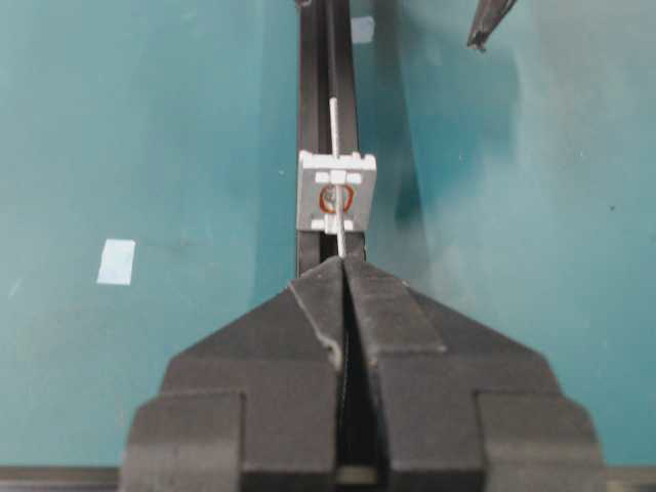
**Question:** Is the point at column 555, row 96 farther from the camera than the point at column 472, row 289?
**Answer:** Yes.

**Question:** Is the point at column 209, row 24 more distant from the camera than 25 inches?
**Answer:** No.

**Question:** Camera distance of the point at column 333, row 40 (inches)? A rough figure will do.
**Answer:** 10

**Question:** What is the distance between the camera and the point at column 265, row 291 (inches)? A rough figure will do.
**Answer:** 9

